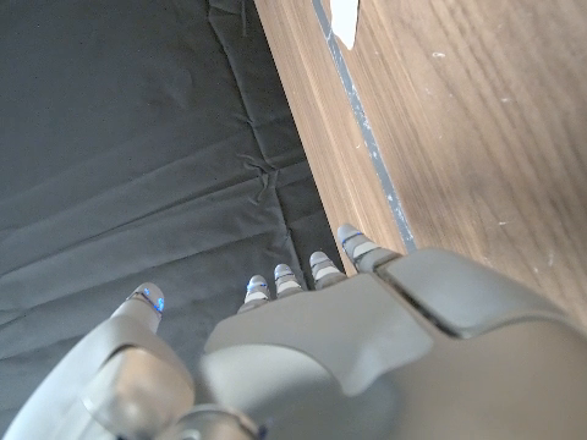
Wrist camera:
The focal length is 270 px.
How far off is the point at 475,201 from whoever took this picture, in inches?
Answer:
6.3 in
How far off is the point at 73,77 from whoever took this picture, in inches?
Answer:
23.0 in
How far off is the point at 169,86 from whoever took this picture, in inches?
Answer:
23.3 in
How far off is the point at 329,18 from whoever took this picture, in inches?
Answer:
10.2 in
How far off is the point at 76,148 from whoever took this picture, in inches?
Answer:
21.7 in
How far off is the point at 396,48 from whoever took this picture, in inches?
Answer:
7.2 in
